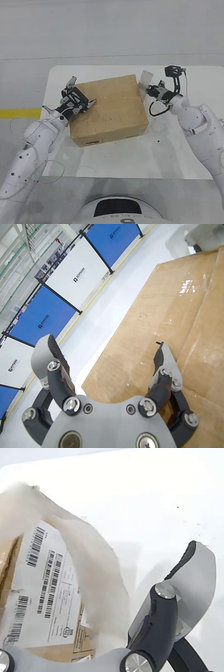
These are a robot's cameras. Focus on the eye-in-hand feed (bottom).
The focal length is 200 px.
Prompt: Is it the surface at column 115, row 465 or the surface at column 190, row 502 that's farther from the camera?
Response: The surface at column 115, row 465 lies farther out.

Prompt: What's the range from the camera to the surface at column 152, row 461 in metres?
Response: Roughly 0.292m from the viewpoint.

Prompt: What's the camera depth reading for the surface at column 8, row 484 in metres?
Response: Roughly 0.452m from the viewpoint.

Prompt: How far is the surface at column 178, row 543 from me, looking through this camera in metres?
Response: The camera is 0.248m from the surface at column 178, row 543.

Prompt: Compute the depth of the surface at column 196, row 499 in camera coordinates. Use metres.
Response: 0.252m, roughly.

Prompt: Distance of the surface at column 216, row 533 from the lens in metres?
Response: The surface at column 216, row 533 sits about 0.234m away.

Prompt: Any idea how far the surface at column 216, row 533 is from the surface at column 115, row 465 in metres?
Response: My estimate is 0.190m.

